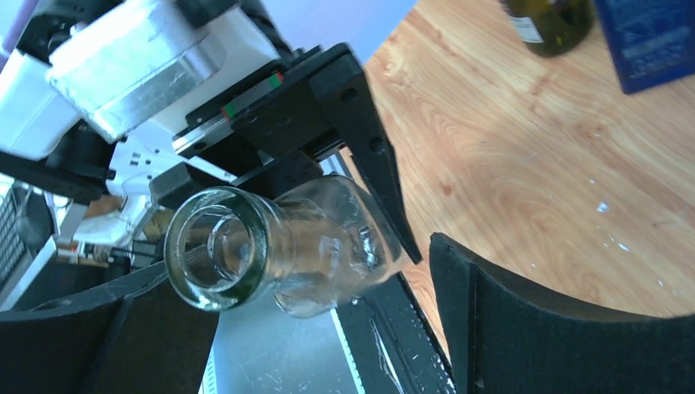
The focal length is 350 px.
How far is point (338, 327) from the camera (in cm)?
52.3
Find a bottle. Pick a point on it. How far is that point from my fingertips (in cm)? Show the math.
Where the fingertips would meet: at (330, 241), depth ≈ 14.9 cm
Bottle: at (553, 22), depth ≈ 37.7 cm
Ahead = object depth − fingertip depth = 37.7 − 14.9 = 22.8 cm
Right of the fingertips ≈ 23.2 cm
Down from the fingertips ≈ -20.5 cm
Distance = √(ahead² + right² + down²) = √(22.8² + 23.2² + (-20.5)²) = 38.4 cm
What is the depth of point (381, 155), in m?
0.172
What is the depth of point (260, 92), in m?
0.148
